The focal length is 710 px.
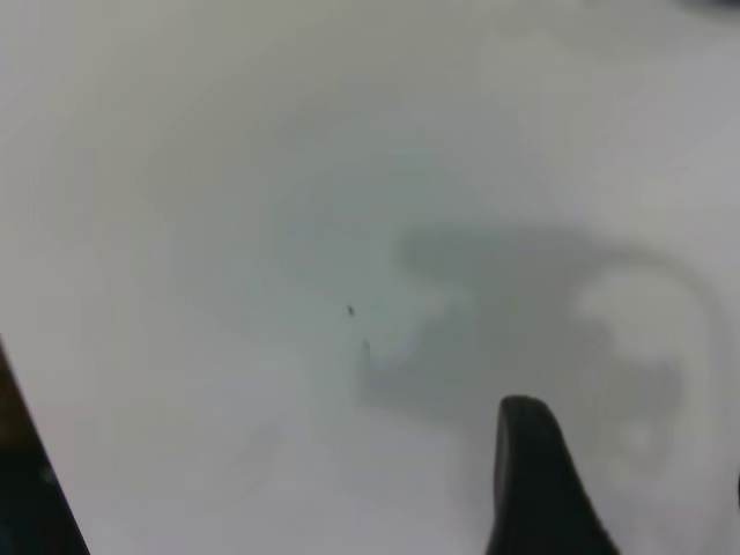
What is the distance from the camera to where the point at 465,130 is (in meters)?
0.385

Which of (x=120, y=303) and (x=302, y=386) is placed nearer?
(x=302, y=386)

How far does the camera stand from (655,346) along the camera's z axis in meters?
0.362

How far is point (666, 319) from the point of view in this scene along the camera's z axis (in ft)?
1.184

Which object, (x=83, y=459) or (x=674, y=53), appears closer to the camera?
(x=674, y=53)

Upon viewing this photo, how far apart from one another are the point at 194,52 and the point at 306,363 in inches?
7.77

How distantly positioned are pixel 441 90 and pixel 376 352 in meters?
0.149

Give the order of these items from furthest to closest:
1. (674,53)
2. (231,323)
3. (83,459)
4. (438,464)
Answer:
(83,459) → (231,323) → (438,464) → (674,53)

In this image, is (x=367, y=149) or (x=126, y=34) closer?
(x=367, y=149)

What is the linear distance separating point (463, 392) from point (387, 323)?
0.185ft

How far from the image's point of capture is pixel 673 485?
14.25 inches

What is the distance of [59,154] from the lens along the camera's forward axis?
45.0 centimetres

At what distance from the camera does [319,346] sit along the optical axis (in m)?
0.409

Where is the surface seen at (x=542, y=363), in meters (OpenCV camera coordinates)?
(0.088, 0.041, 0.377)

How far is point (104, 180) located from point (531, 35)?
0.267m

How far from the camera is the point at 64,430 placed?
0.455 m

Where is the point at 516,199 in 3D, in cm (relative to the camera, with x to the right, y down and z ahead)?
(7.4, -4.6, 37.9)

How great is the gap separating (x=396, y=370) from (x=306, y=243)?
0.090 meters

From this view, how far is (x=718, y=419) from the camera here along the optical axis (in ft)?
1.166

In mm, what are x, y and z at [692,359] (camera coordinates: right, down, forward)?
(157, 37, 358)

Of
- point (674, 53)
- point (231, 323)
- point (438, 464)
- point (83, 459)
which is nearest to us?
point (674, 53)

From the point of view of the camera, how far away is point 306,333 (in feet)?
1.349

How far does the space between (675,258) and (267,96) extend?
24.1 cm
